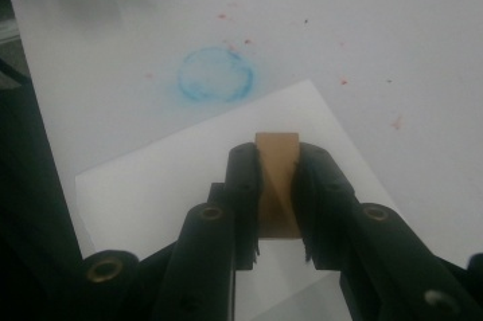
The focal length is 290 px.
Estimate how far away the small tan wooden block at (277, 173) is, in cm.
10.4
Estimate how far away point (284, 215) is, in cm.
9.7
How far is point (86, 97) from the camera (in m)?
0.18
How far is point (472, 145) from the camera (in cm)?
18.4
